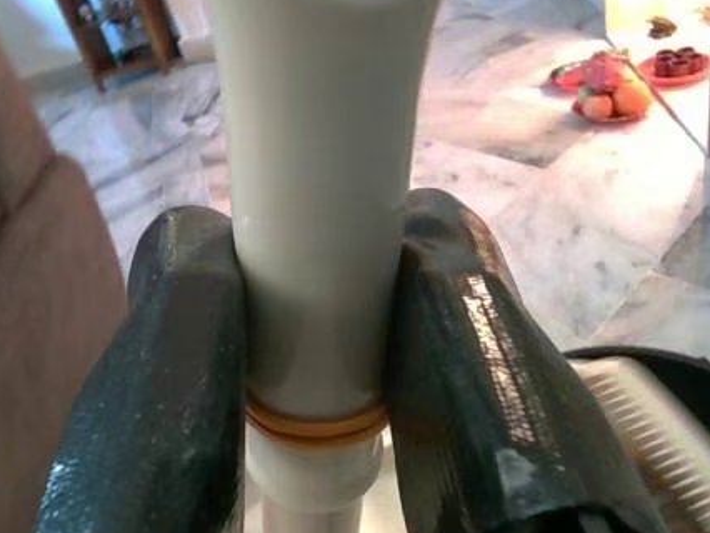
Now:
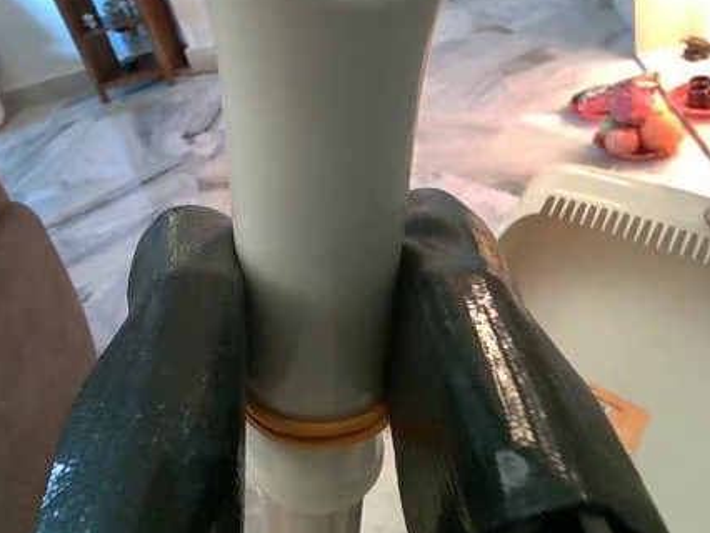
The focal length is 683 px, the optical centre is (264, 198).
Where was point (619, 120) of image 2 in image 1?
[594, 88]
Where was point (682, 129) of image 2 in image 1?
[650, 95]
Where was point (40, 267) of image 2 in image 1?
[86, 210]
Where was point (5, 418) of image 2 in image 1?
[64, 339]
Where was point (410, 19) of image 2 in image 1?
on the gripper
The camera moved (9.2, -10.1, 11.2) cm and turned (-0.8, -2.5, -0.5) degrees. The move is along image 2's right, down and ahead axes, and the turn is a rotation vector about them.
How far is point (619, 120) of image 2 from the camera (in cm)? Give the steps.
In image 1: (594, 88)
Lens distortion: small
Without the rotation = (594, 88) rotated by (0.8, 2.5, 0.5) degrees = (633, 79)
Shift in y = 79 − 120 = -41 px
Pixels from centre = 79 − 198 = -119 px
Depth = (focal length × move down − pixels from centre × move ahead) / shift = (683 × (-10.1) − (-119) × 11.2) / (-41) = (-6898.3 − (-1332.8)) / (-41) = -5565.5 / (-41) = 135.7 cm
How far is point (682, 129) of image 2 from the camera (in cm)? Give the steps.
In image 1: (650, 95)
Lens distortion: small
Without the rotation = (650, 95) rotated by (0.8, 2.5, 0.5) degrees = (692, 86)
Shift in y = 86 − 129 = -43 px
Pixels from centre = 86 − 198 = -112 px
Depth = (focal length × move down − pixels from centre × move ahead) / shift = (683 × (-10.1) − (-112) × 11.2) / (-43) = (-6898.3 − (-1254.4)) / (-43) = -5643.9 / (-43) = 131.3 cm
